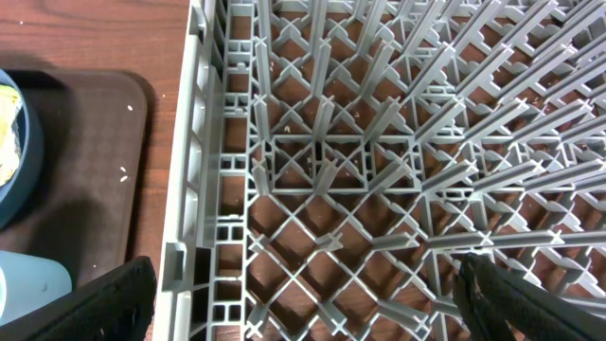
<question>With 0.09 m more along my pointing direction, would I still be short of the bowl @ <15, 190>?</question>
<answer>Yes.</answer>
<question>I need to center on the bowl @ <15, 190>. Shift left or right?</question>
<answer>left</answer>
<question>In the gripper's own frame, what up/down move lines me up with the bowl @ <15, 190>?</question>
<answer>0.050 m down.</answer>
